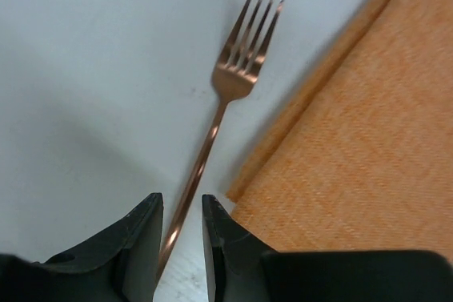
fingertips to the copper fork at (236, 70):
3 in
